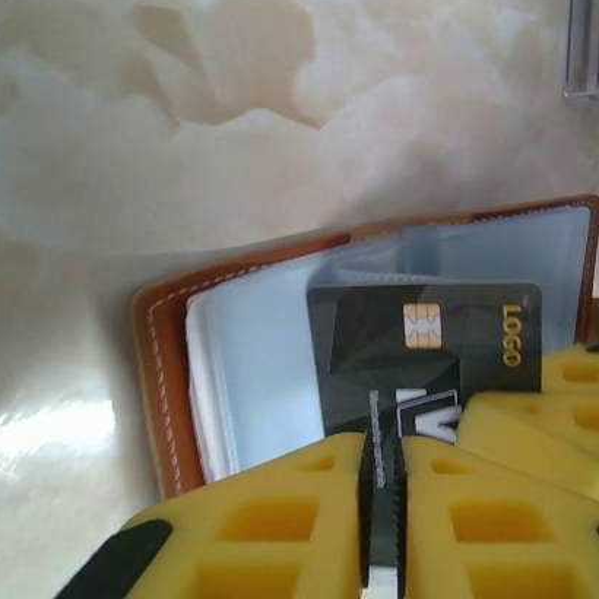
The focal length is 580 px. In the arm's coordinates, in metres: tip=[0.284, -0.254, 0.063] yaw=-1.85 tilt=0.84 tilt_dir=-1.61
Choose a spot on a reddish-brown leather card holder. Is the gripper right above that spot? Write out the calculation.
Reddish-brown leather card holder: at (164, 365)
Spot straight below the gripper: (226, 370)
Error right in the image ≈ -0.014 m
Error up in the image ≈ 0.005 m
Image right, in the arm's axes = (cos(yaw), sin(yaw)) = (cos(-1.85), sin(-1.85)) = (-0.276, -0.961)
Image up, in the arm's axes = (-sin(yaw), cos(yaw)) = (0.961, -0.276)
Move = error right * image right + error up * image up = -0.014 * (-0.276, -0.961) + 0.005 * (0.961, -0.276) = (0.009, 0.012) m
New position = tip + move = (0.284, -0.254) + (0.009, 0.012) = (0.293, -0.242) m
Length of the move = sqrt(0.009^2 + 0.012^2) = 0.015 m
Lined up (within 0.02 m)? 0.015 < 0.02, so yes
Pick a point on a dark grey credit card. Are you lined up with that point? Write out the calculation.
Dark grey credit card: at (427, 336)
Spot straight below the gripper: (226, 370)
Error right in the image ≈ 0.039 m
Error up in the image ≈ 0.002 m
Image right, in the arm's axes = (cos(yaw), sin(yaw)) = (cos(-1.85), sin(-1.85)) = (-0.276, -0.961)
Image up, in the arm's axes = (-sin(yaw), cos(yaw)) = (0.961, -0.276)
Move = error right * image right + error up * image up = 0.039 * (-0.276, -0.961) + 0.002 * (0.961, -0.276) = (-0.009, -0.038) m
New position = tip + move = (0.284, -0.254) + (-0.009, -0.038) = (0.275, -0.292) m
Length of the move = sqrt((-0.009)^2 + (-0.038)^2) = 0.039 m
Lined up (within 0.02 m)? 0.039 >= 0.02, so no
